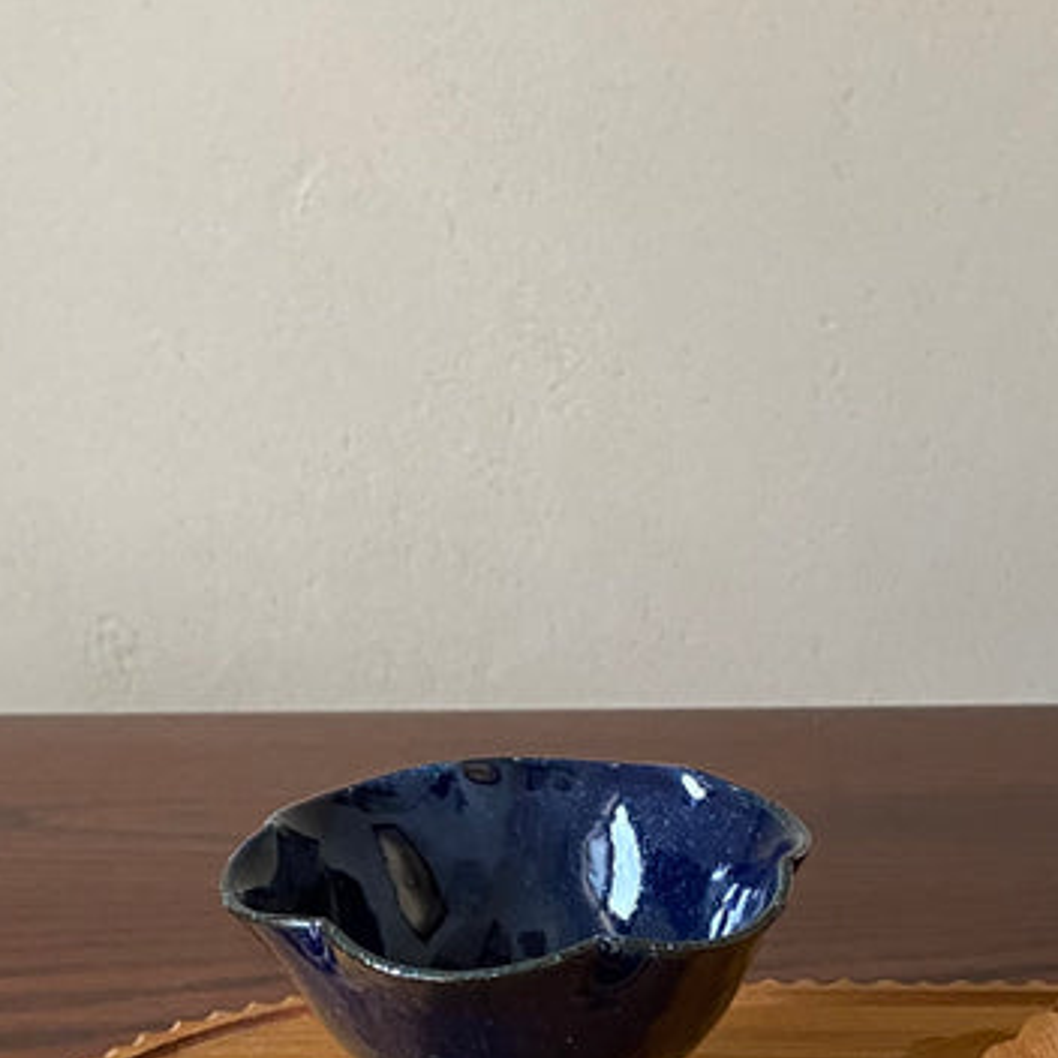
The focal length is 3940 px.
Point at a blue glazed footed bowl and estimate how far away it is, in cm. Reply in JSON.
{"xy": [518, 957], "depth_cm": 79.8}
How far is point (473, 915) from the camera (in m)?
0.797
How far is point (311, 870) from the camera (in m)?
0.775
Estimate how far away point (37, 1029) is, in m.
0.850
